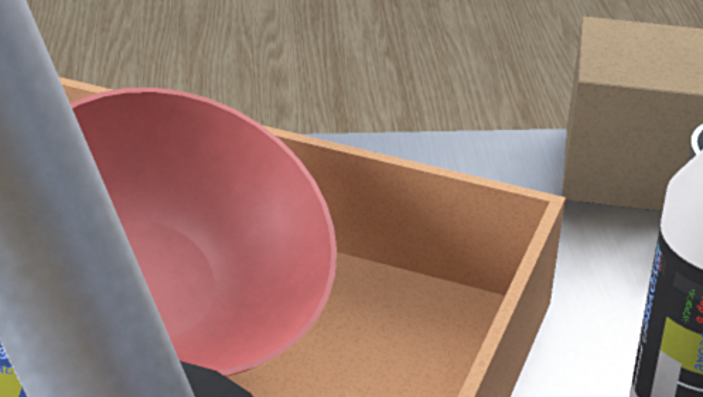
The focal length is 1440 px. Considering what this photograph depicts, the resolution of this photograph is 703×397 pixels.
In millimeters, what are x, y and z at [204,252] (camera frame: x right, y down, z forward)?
(-80, 29, 784)

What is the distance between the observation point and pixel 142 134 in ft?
2.549

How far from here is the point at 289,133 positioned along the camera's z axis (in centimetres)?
82.9

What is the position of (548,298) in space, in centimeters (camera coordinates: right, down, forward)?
(11.1, 5.7, 81.4)

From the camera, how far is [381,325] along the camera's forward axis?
80.4cm

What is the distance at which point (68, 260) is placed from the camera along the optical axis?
38.3 centimetres

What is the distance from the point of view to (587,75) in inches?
34.15

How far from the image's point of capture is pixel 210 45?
7.887 feet

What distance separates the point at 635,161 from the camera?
887 millimetres

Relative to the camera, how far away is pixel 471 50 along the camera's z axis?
2.421 metres

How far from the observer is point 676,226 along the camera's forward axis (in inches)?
26.61
